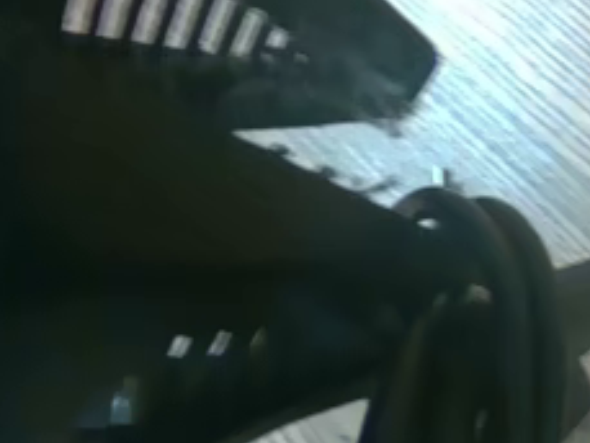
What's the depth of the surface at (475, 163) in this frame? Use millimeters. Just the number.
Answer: 269
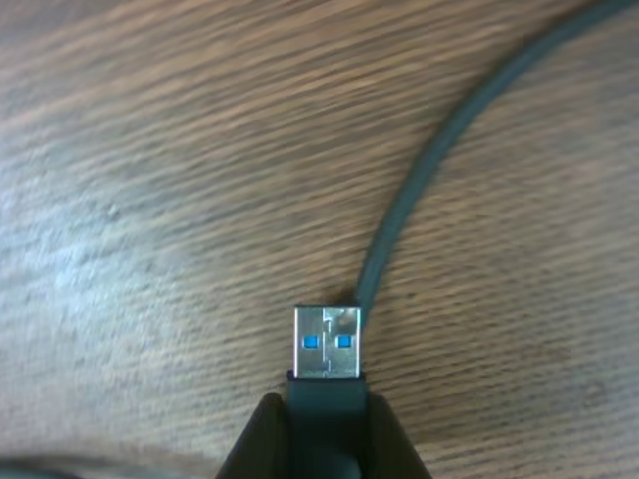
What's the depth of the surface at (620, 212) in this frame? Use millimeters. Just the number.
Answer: 88
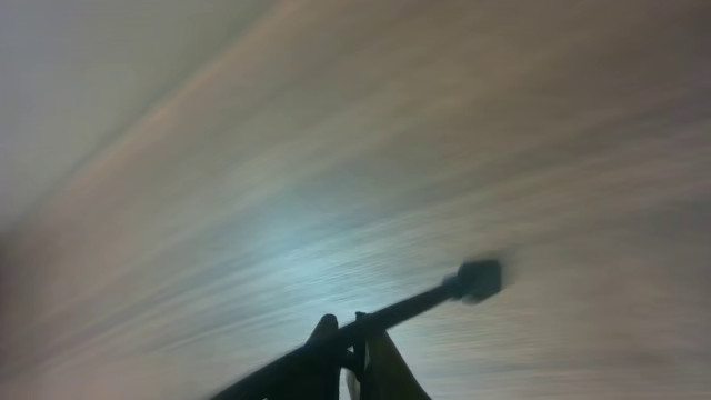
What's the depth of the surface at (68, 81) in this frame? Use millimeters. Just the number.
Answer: 385
